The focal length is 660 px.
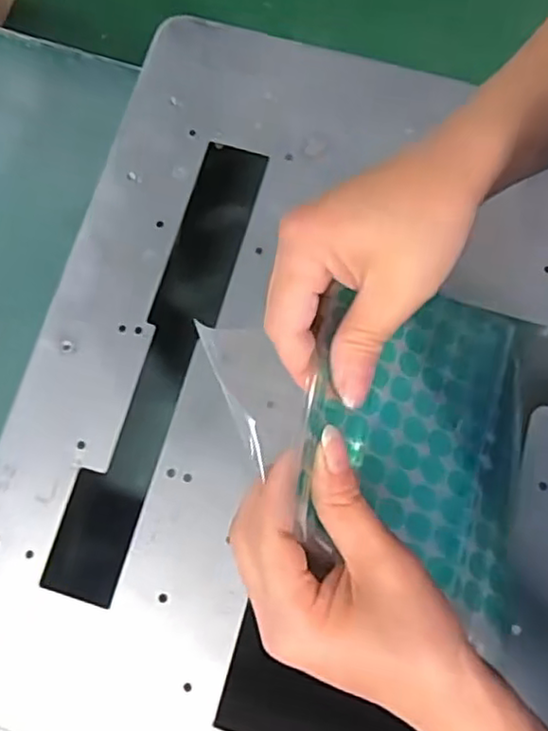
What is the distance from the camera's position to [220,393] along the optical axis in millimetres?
391

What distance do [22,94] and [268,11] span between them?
117.6 centimetres

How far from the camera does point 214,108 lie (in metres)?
0.43

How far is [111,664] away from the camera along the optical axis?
35.5cm

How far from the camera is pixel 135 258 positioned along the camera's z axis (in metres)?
0.41

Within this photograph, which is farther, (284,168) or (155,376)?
(155,376)

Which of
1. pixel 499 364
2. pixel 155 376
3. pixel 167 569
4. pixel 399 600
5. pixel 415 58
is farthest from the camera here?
pixel 415 58

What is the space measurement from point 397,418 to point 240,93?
0.27m

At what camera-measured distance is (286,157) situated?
427 millimetres

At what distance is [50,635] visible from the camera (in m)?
0.36

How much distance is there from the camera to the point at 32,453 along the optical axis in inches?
14.88

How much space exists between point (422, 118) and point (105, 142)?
291 mm

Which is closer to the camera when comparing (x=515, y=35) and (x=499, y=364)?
(x=499, y=364)

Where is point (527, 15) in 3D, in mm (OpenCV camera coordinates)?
(661, -919, 1754)

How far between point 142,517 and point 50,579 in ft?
0.20

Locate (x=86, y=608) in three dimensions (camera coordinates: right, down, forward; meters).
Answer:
(-0.105, 0.135, 0.360)

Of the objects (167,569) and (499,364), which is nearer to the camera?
(499,364)

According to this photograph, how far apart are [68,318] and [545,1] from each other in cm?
183.9

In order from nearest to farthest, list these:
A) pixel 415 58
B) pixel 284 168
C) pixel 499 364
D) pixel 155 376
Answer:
pixel 499 364 < pixel 284 168 < pixel 155 376 < pixel 415 58

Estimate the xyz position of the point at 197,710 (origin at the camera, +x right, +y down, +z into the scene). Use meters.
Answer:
(-0.042, 0.184, 0.351)

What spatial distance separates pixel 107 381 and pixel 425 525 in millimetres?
208

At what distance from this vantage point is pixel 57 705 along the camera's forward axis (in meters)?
0.35

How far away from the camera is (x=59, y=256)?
56.8 centimetres
